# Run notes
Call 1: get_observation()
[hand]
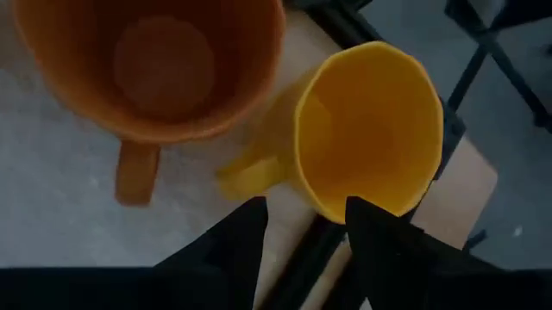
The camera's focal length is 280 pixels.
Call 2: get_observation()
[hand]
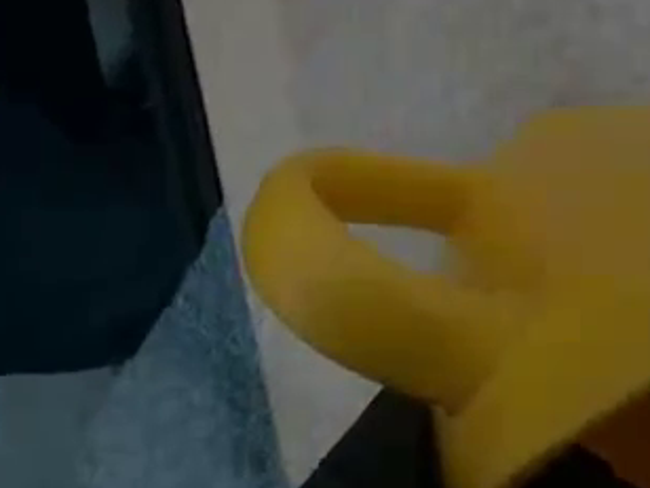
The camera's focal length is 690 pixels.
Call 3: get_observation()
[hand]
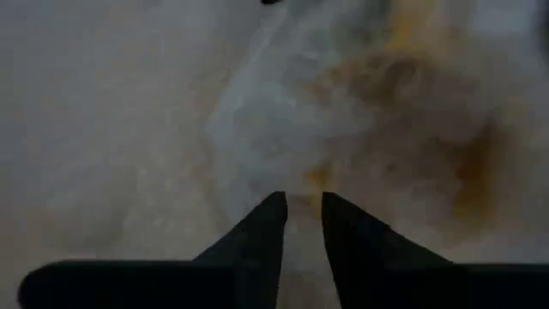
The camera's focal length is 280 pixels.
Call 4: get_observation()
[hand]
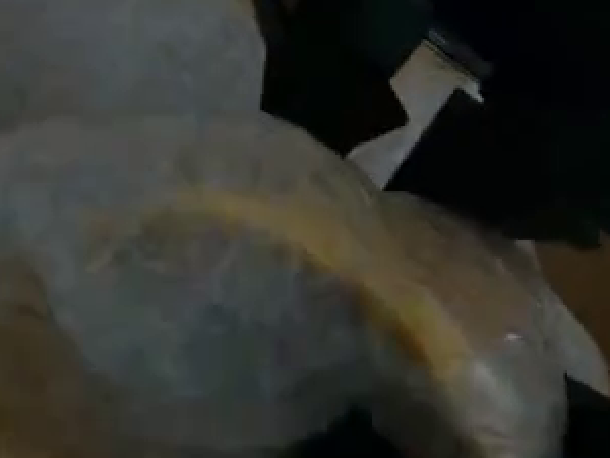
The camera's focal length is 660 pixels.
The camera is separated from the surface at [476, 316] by eight centimetres.
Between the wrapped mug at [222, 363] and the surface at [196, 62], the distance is twelve centimetres.
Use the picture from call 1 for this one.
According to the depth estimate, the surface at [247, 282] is seven centimetres from the camera.
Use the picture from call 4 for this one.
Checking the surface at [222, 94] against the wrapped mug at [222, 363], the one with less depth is the wrapped mug at [222, 363].
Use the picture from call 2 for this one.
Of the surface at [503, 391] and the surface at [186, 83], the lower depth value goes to the surface at [503, 391].
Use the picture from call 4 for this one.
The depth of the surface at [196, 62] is eighteen centimetres.
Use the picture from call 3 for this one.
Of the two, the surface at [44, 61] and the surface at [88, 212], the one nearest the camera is the surface at [88, 212].
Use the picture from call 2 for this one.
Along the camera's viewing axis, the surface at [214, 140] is twenty-two centimetres out.
